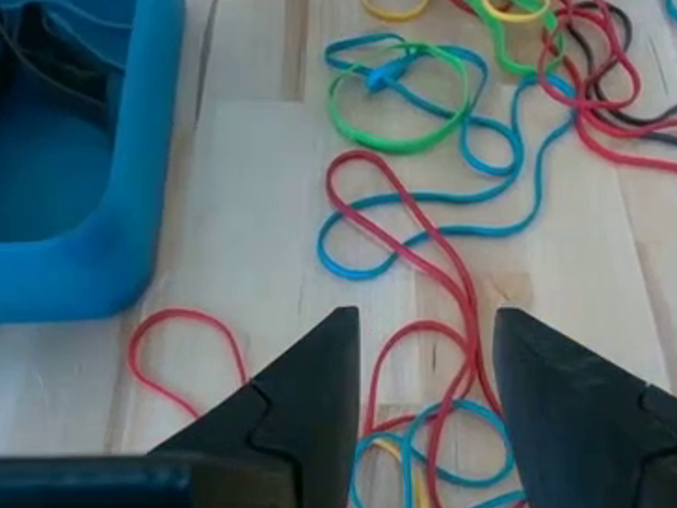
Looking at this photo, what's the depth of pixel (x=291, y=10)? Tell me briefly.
The estimated depth of pixel (x=291, y=10) from the camera is 283mm.
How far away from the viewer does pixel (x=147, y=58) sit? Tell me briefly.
In camera coordinates, pixel (x=147, y=58) has a depth of 193mm.
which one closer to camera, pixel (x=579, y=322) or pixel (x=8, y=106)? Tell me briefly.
Of the two, pixel (x=579, y=322) and pixel (x=8, y=106), the one nearest the camera is pixel (x=579, y=322).
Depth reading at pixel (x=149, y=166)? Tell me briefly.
Pixel (x=149, y=166) sits 202mm from the camera.
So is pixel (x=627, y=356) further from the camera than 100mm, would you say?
Yes.
